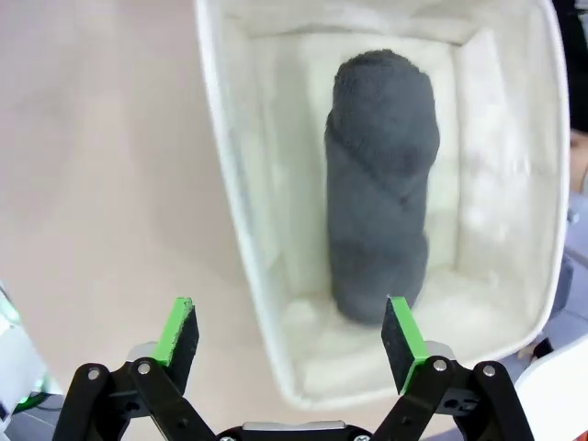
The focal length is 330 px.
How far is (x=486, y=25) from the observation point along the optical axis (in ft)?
0.67

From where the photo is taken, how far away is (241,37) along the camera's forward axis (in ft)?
0.71

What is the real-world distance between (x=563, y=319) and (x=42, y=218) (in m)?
1.94

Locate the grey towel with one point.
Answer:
[381, 184]

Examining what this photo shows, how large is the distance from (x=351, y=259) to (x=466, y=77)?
0.19 m

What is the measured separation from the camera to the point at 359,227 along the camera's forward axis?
224 millimetres

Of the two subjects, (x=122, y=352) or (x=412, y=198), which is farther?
(x=122, y=352)

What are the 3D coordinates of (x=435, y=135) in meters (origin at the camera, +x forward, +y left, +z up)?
(0.206, -0.095, 0.062)

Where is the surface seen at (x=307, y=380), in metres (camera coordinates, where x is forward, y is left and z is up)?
(0.213, -0.009, -0.106)

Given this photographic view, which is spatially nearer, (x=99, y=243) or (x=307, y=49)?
(x=307, y=49)

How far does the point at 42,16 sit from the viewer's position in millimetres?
199

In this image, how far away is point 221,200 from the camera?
0.28m

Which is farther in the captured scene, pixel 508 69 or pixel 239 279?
pixel 239 279

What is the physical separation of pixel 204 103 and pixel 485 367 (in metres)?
0.26

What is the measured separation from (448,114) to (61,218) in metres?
0.38

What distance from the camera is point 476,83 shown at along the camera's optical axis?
0.24 metres

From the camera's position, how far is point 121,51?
0.745 feet

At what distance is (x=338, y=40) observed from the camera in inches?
9.45
